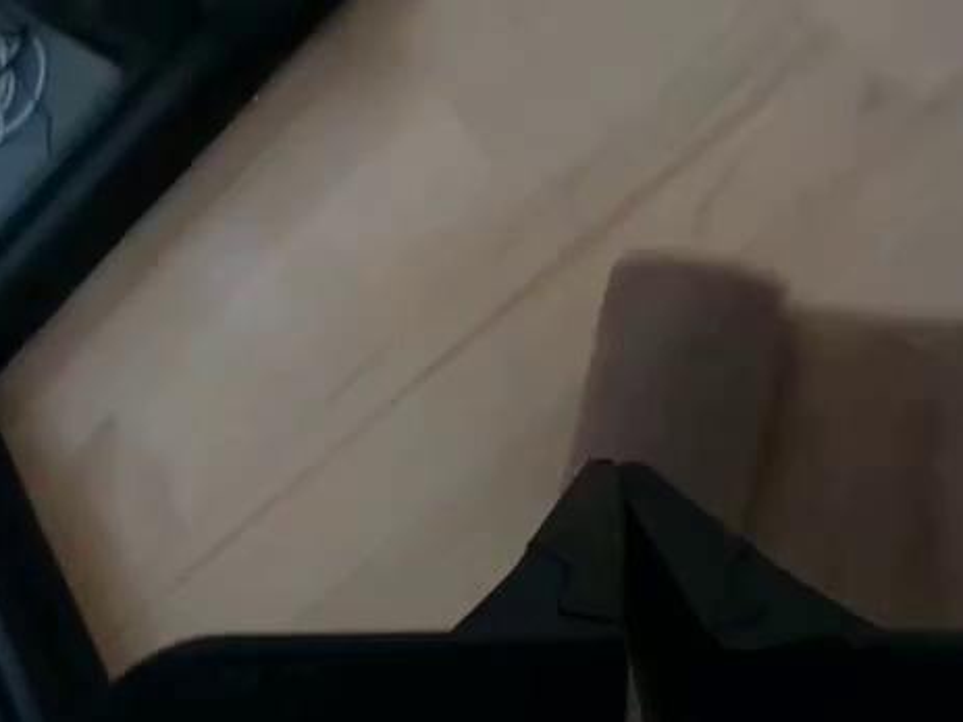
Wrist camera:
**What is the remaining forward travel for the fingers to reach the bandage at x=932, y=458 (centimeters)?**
2.1 centimeters.

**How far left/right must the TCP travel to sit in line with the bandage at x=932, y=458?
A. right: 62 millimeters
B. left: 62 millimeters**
A

